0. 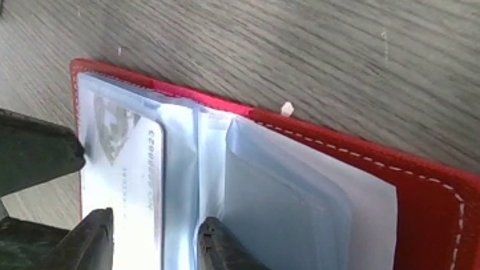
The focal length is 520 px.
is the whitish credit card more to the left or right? left
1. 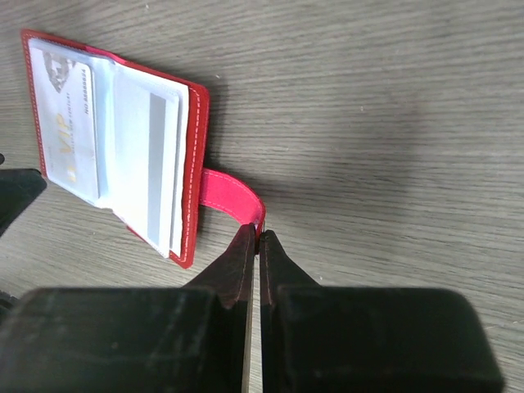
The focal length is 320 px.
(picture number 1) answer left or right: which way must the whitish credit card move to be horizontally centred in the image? right
